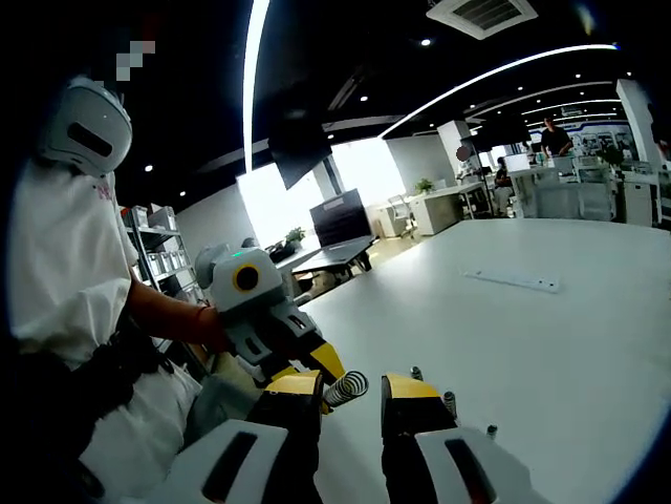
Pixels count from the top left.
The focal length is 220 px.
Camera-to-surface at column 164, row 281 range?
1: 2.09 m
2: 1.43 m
1
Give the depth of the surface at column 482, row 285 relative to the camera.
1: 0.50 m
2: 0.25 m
1
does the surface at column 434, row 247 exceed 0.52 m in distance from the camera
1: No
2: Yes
2
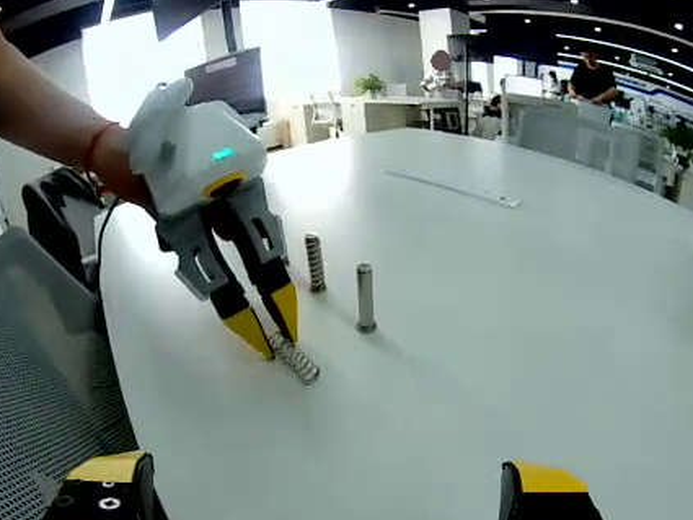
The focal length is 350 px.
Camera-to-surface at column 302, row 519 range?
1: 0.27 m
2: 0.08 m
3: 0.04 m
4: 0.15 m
4
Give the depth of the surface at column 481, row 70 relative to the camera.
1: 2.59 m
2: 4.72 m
2
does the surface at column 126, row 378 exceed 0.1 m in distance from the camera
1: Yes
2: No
1
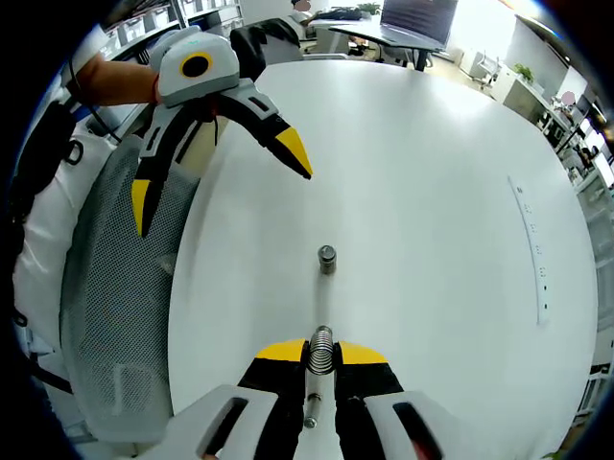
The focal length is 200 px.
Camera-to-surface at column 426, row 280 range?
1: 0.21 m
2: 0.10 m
1
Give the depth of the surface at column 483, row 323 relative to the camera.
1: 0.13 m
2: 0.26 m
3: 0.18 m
3
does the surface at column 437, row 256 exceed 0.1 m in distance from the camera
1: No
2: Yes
2
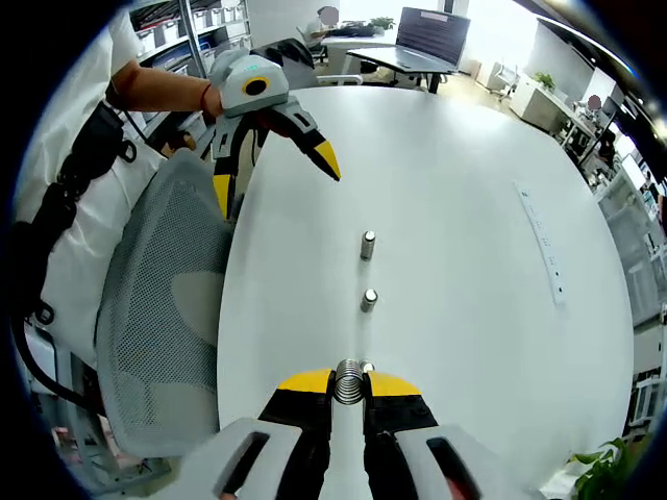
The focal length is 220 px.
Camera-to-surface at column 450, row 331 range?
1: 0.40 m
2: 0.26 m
2
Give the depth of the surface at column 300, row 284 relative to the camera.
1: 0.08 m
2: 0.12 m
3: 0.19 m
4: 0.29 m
4
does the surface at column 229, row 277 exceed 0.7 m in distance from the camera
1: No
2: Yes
1
